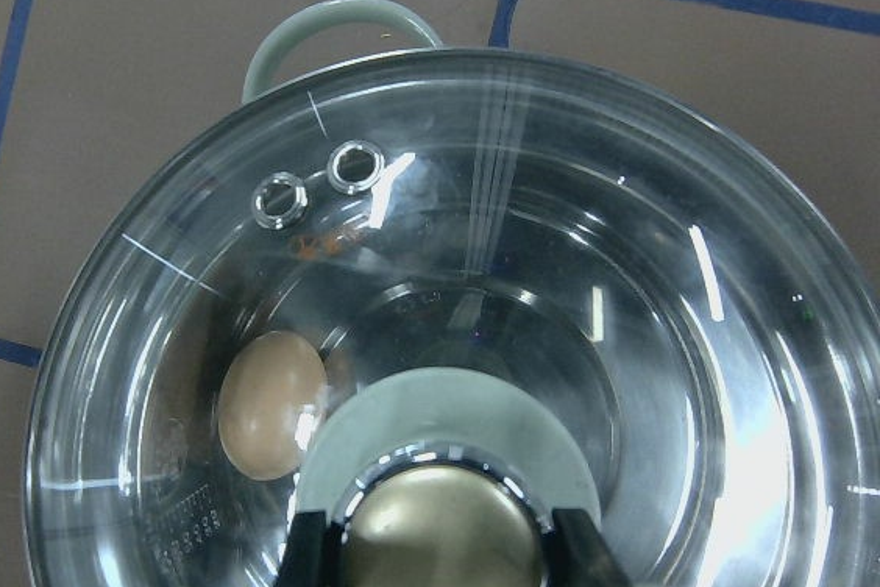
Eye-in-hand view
**What is the projected distance from the fingertips to the brown egg located at x=272, y=402 along the approach direction?
A. 5.2 cm B. 10.7 cm**
B

**Estimate how far the brown egg located at x=272, y=402 sits to the left or right of the gripper tips.
A. 5.4 cm to the left B. 5.4 cm to the right**
A

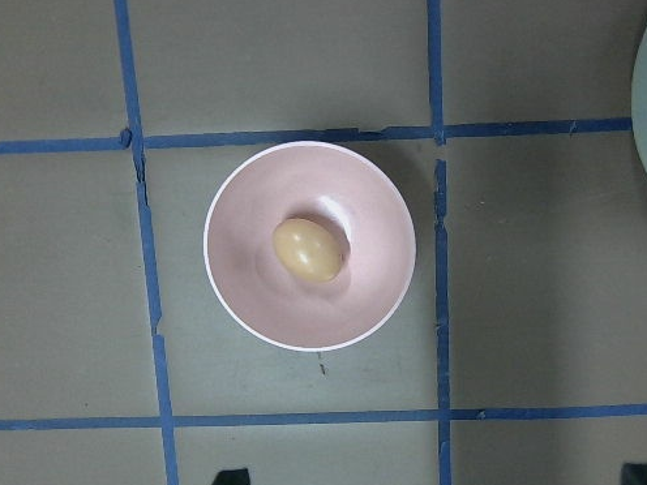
**What is the projected distance from the fingertips to the pink bowl located at x=321, y=183 along the approach direction?
A. 57.4 cm B. 9.8 cm C. 17.7 cm D. 31.8 cm**
D

**Estimate how far the pink bowl located at x=321, y=183 sits to the left or right of the gripper tips.
A. 6.1 cm to the left B. 6.1 cm to the right**
A

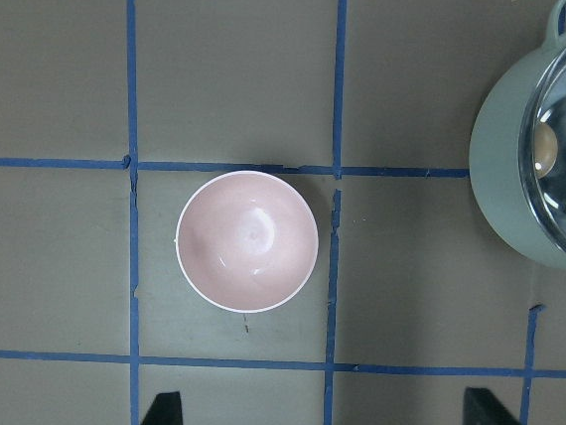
**What is the projected distance from the fingertips to the brown egg located at x=546, y=147 along the approach direction?
A. 20.8 cm B. 32.5 cm**
B

**Estimate how far the pink bowl located at x=246, y=236 sits to the left or right of the gripper tips.
A. 5.6 cm to the left B. 5.6 cm to the right**
A

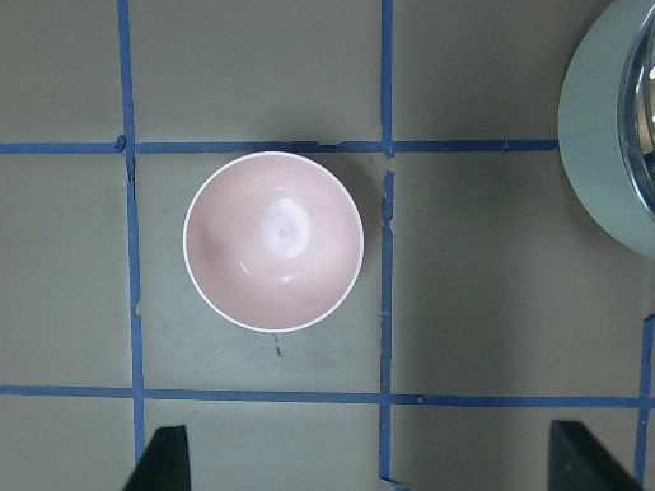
**What is the projected distance from the fingertips to the pink bowl located at x=274, y=232 along the approach direction?
A. 38.3 cm B. 25.8 cm**
A

**Estimate how far the pink bowl located at x=274, y=232 sits to the left or right of the gripper tips.
A. 5.4 cm to the left B. 5.4 cm to the right**
A

